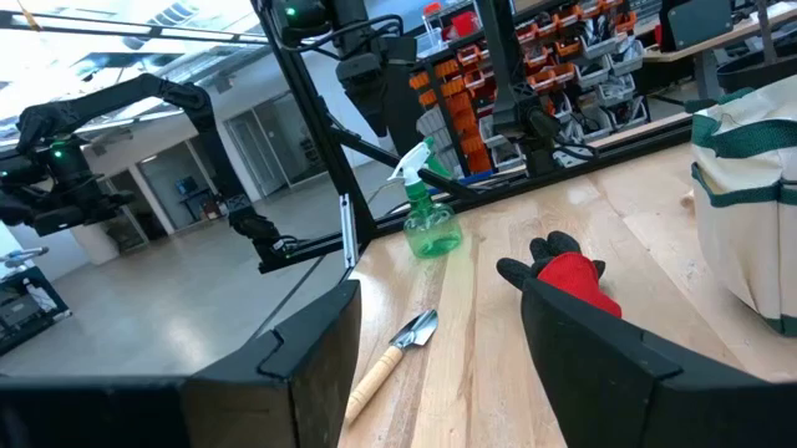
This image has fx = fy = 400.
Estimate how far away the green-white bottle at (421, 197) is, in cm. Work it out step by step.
Physical span: about 16.4 cm
Edges: (407, 152), (440, 254)
Span in pixels = sqrt((440 - 407)^2 + (254 - 152)^2) = 107 px
Distance from the camera = focal length * physical span / span in pixels = 400 * 16.4 / 107 = 61.3 cm
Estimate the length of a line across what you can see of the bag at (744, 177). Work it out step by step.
Physical span: about 14.8 cm
Edges: (744, 90), (744, 301)
Span in pixels = 301 - 90 = 211 px
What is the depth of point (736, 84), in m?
0.554
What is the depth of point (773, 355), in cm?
26.4
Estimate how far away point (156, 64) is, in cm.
484.6
